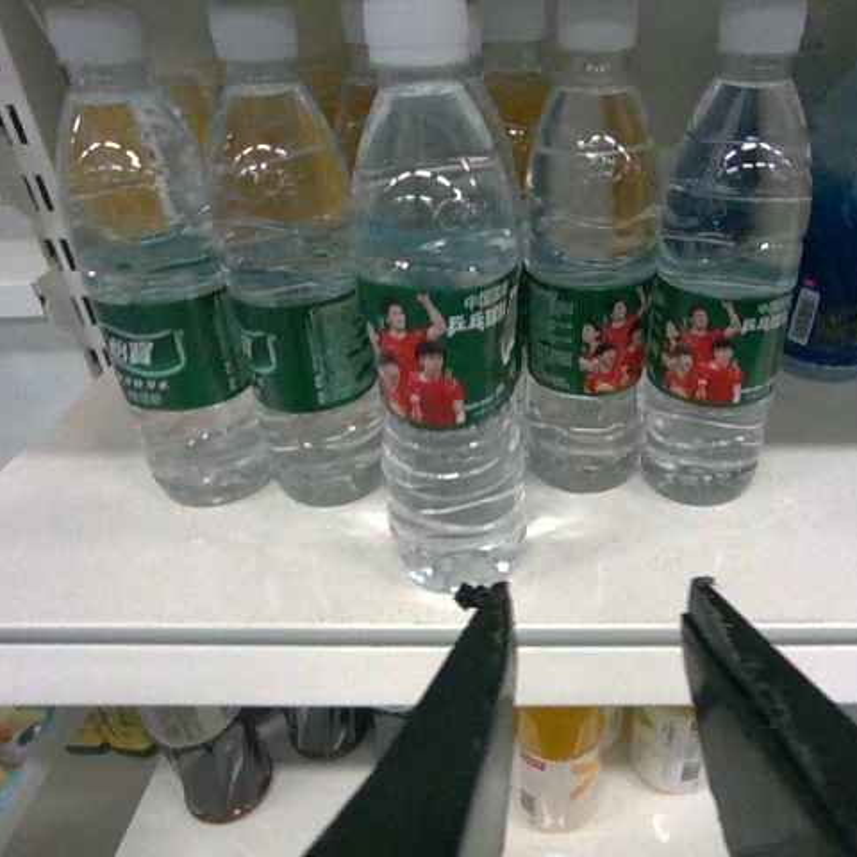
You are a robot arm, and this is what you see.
Looking at the picture, is the dark green label down or up from the bottle? Just say which.
A: up B: down
B

Going by the photo, to move the bottle to where the dark green label is, would you go right or left?
A: left B: right
A

Is the measured width of the dark green label below 1 in?
A: Yes B: No
B

